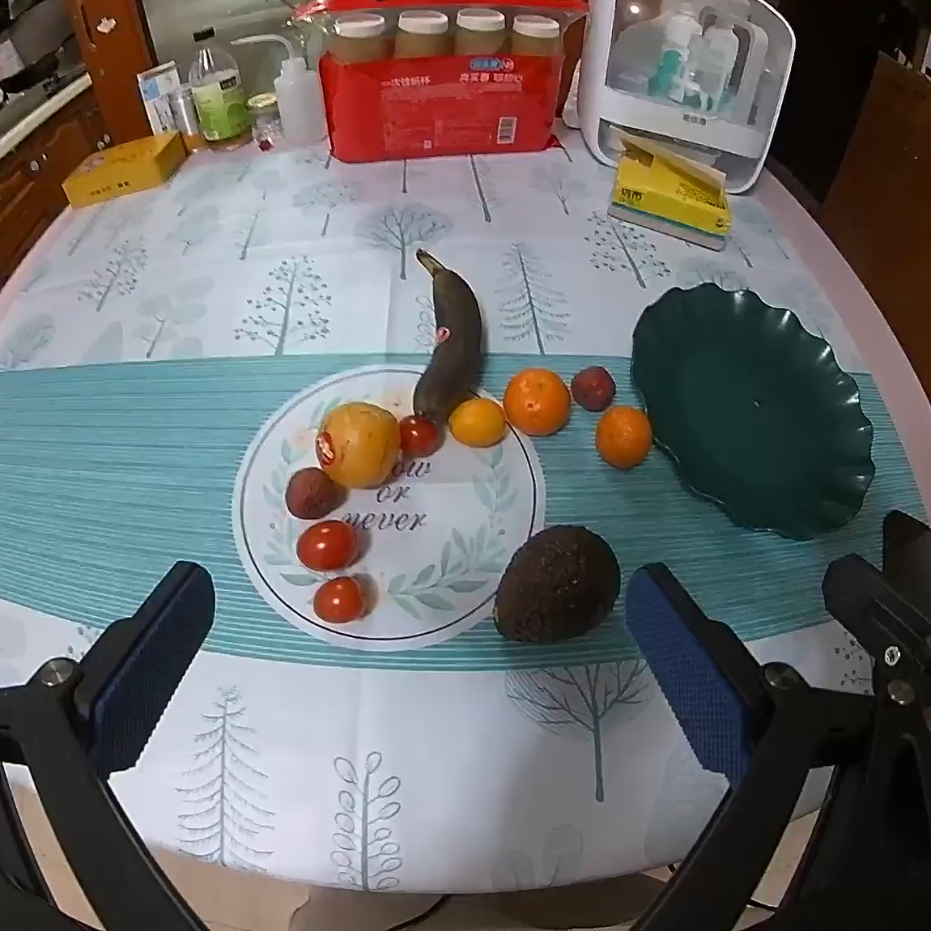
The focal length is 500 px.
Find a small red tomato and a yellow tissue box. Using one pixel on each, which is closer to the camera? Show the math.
Small red tomato: at (329, 545), depth ~ 27.0 cm
Yellow tissue box: at (140, 165), depth ~ 54.3 cm
Depths: 27.0 < 54.3
Answer: small red tomato
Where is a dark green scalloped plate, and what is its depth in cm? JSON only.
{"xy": [761, 424], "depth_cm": 32.1}
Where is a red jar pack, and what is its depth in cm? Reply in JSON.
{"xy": [446, 103], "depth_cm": 48.3}
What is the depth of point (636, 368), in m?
0.329
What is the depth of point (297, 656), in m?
0.258
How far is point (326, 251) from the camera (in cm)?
45.4
